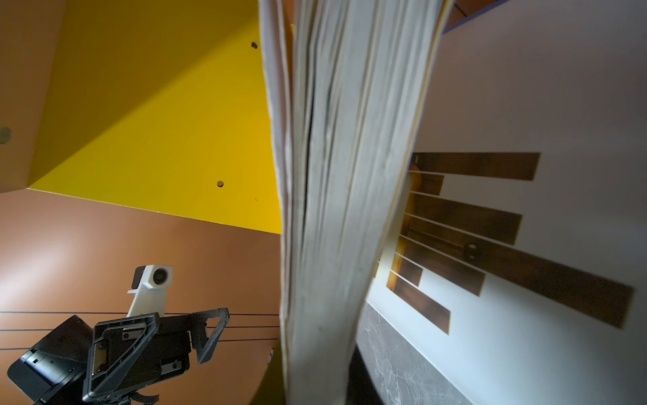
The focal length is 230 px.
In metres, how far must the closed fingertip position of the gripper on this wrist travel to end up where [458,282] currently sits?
0.072

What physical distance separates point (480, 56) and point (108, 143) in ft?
0.863

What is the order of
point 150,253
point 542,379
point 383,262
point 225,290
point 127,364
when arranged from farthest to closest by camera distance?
point 225,290 > point 150,253 > point 127,364 > point 383,262 > point 542,379

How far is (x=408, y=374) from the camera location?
0.296 metres

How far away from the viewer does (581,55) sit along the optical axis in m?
0.085

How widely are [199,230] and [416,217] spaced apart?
530 millimetres

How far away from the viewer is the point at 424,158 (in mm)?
140

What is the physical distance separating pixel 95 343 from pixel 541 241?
37.9 centimetres

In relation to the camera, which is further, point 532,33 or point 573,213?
point 532,33

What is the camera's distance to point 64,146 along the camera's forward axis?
0.561ft

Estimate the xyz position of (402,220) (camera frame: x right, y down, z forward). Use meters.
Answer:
(0.056, 0.015, 0.147)

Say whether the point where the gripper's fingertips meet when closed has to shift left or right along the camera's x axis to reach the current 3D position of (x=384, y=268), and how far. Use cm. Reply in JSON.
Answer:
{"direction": "right", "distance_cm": 4.7}

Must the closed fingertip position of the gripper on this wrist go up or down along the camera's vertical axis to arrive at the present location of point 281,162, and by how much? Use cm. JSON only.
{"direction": "up", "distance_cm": 5.9}

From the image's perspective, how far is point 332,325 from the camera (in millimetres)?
66

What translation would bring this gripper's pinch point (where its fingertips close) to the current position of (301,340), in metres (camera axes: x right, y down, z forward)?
(-0.003, -0.012, -0.030)

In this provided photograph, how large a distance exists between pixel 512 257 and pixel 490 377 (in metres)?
0.046

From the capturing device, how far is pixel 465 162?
117 mm

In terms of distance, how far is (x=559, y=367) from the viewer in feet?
0.247

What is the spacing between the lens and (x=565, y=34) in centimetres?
9.0

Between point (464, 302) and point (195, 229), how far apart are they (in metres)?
0.559

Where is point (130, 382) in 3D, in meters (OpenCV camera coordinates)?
(-0.206, 0.194, 0.252)

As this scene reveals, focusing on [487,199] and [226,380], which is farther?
[226,380]

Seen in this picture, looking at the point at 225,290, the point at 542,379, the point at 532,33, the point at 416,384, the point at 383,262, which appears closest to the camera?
the point at 542,379

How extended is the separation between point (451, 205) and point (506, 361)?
0.210 feet

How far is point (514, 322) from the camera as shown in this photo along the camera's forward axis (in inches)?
3.45

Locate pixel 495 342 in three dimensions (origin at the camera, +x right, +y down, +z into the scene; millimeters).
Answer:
(73, 55, 92)

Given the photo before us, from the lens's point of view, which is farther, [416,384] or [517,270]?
[416,384]
